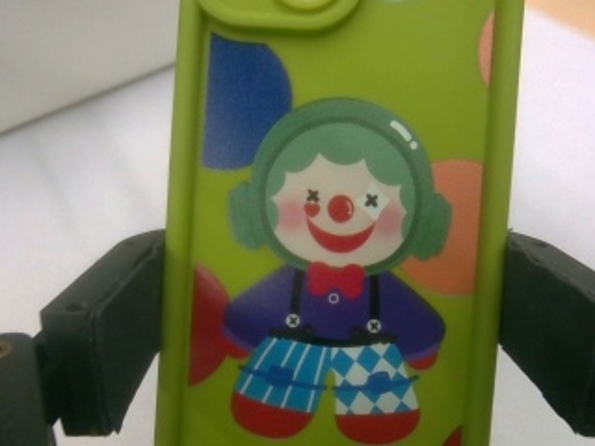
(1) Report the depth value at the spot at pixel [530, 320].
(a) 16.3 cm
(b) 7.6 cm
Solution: b
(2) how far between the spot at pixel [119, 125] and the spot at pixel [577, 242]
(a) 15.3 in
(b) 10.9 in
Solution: b
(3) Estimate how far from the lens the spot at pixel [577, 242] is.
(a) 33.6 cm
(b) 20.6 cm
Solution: b
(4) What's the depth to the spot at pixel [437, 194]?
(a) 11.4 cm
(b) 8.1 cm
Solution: b
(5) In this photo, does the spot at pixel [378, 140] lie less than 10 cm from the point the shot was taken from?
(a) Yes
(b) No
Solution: a
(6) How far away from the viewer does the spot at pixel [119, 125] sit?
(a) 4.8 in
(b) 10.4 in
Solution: b
